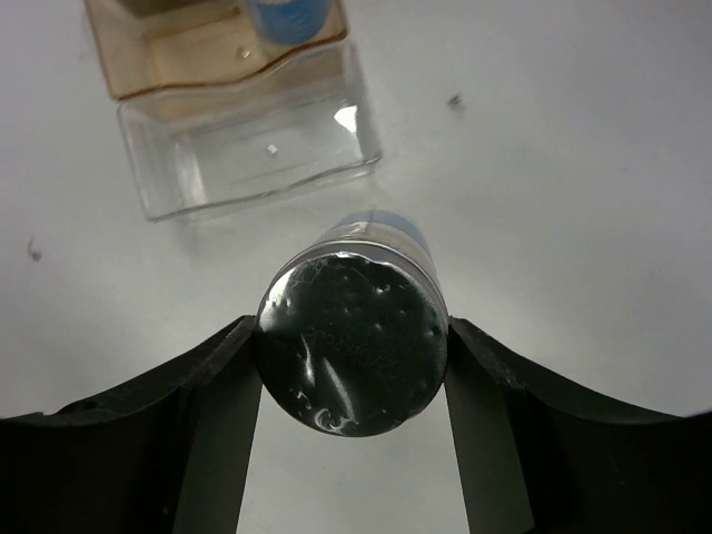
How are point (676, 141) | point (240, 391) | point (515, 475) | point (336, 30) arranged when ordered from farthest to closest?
1. point (676, 141)
2. point (336, 30)
3. point (240, 391)
4. point (515, 475)

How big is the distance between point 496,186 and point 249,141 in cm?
19.6

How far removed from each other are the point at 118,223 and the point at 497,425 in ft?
1.126

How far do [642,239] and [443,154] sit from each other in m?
0.169

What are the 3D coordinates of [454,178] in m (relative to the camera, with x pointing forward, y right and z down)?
(0.340, 0.079, -0.067)

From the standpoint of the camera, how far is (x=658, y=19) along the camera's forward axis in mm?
331

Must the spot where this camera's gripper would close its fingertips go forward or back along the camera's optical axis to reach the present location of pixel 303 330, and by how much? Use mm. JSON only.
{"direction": "back", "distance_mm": 27}

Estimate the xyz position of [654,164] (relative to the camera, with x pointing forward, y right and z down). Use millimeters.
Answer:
(335, 234, -78)

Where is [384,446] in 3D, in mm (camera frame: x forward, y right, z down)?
(349, 26, 145)

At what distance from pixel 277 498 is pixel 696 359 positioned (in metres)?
0.351

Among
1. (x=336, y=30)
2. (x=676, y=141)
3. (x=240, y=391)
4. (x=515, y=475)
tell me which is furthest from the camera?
(x=676, y=141)

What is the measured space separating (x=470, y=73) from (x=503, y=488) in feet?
1.052

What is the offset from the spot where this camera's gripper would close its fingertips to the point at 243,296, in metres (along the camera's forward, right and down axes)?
(0.199, -0.086, 0.004)

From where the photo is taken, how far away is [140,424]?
0.214 feet

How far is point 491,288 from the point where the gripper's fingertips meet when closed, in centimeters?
22.2

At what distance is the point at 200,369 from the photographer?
9.5cm

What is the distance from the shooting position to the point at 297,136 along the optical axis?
0.342 meters

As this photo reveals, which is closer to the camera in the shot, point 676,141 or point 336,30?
point 336,30

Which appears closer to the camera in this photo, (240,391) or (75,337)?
(240,391)

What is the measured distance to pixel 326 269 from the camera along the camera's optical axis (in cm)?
11.8

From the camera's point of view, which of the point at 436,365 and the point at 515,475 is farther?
the point at 436,365

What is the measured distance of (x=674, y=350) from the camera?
0.340 metres

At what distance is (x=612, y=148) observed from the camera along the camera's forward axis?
1.102ft

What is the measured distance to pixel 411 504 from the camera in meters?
0.350

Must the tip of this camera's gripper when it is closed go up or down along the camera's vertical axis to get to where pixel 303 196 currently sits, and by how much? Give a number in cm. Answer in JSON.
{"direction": "up", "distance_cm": 7.5}

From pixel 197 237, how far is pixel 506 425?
30.8cm

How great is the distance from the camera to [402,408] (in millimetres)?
125
